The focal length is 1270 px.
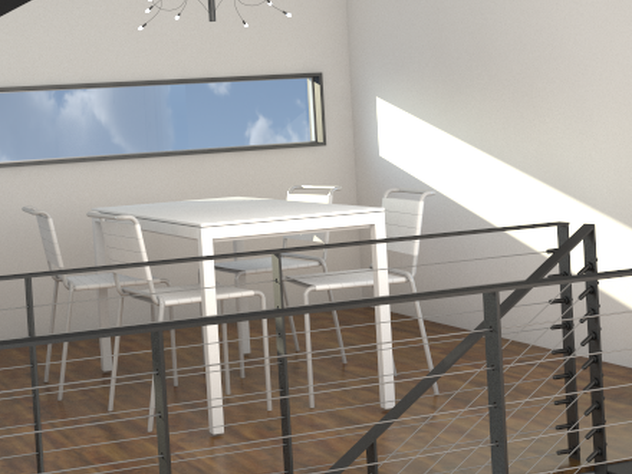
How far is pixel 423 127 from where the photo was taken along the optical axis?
650 cm

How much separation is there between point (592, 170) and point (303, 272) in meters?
2.21

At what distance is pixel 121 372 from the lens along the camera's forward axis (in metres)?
5.58

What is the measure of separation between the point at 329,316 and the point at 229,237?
2593 mm

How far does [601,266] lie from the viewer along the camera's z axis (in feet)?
17.5

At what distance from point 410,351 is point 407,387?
2.52 feet

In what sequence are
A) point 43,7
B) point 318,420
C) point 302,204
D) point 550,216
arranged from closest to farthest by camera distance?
1. point 318,420
2. point 302,204
3. point 550,216
4. point 43,7

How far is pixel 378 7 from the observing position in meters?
6.80

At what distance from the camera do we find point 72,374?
5599mm

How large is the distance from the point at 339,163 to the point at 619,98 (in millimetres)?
2310

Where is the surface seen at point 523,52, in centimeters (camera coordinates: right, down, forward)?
(90, -81, 566)

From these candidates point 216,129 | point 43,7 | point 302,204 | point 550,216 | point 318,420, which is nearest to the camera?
point 318,420

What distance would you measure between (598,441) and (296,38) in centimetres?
373

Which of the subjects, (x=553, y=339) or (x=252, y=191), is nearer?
(x=553, y=339)

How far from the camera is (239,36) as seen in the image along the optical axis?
6.87m

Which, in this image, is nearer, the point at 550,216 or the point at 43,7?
the point at 550,216

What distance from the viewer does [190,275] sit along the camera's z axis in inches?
269

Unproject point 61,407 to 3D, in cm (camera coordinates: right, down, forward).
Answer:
(-99, 66, 493)

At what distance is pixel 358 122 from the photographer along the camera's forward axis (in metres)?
7.13

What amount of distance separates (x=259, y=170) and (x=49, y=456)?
304 cm

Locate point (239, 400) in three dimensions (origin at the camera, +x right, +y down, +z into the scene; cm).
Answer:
(-30, 63, 493)

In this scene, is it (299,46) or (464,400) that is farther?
(299,46)

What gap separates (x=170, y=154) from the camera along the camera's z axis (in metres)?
6.73
